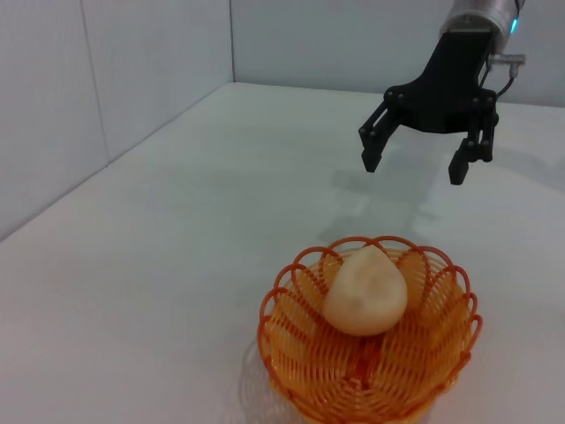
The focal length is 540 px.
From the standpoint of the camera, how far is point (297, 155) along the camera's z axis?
2.213 feet

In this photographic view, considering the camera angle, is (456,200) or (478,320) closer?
(478,320)

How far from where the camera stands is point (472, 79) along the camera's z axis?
0.43m

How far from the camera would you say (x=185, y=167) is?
643mm

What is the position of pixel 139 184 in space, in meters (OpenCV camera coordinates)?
(-0.153, -0.034, 0.603)

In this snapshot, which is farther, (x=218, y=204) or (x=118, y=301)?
(x=218, y=204)

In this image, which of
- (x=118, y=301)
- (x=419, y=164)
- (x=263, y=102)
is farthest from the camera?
(x=263, y=102)

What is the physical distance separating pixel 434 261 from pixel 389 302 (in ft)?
0.23

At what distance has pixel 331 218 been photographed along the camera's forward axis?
0.54m

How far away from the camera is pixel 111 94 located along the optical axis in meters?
0.62

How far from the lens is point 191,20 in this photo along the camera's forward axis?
0.77m

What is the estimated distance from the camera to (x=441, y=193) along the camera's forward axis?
58.3 centimetres

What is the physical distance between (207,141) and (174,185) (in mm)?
133

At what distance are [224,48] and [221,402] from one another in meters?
0.68

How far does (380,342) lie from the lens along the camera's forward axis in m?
0.38

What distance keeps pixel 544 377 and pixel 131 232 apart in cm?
36.2

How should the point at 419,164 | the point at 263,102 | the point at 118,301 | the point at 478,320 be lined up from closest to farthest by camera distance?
the point at 478,320
the point at 118,301
the point at 419,164
the point at 263,102

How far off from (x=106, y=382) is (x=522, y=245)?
371mm

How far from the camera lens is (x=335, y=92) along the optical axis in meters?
0.90

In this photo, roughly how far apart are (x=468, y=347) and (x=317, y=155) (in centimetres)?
38.1

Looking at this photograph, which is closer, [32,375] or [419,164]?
[32,375]

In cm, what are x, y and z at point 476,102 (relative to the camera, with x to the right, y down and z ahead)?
(15.5, -8.7, 42.0)

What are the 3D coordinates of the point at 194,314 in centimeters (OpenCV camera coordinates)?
(-6.2, 7.7, 41.0)
